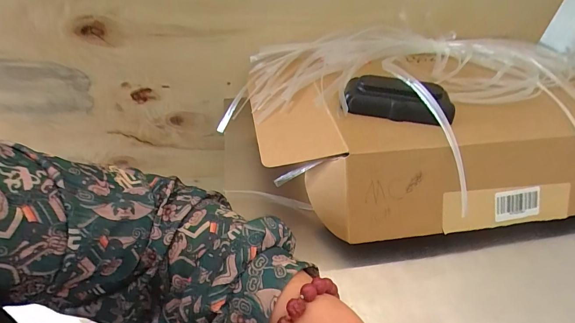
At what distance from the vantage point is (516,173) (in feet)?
1.076

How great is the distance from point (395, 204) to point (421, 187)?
29 millimetres

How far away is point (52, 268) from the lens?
0.205 m

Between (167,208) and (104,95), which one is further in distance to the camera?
(104,95)

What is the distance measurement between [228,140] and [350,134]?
0.289m

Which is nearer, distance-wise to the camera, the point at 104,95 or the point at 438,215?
the point at 438,215

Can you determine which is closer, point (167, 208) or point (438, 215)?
point (167, 208)

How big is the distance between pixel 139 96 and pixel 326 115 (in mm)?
305

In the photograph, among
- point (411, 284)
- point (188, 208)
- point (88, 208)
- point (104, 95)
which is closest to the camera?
point (88, 208)

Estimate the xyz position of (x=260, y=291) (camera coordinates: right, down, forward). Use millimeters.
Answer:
(-17, 83, 216)

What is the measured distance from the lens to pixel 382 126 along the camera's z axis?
1.074 feet

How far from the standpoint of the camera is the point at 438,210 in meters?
0.317

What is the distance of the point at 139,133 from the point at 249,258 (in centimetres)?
40.0

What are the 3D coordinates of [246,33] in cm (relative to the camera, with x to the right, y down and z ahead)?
(-5.9, -18.7, 49.8)

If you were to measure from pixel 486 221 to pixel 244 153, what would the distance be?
1.217ft

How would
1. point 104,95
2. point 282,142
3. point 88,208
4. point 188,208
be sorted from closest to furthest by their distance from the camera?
point 88,208, point 188,208, point 282,142, point 104,95

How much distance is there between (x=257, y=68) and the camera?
460mm

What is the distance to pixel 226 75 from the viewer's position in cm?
49.5

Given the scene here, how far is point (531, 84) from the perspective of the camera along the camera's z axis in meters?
0.360

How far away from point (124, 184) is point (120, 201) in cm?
2.2

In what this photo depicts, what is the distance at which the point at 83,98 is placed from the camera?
0.484 m

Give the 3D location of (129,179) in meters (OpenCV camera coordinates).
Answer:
(-0.123, 0.014, 0.267)

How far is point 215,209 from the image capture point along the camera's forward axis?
0.906 feet
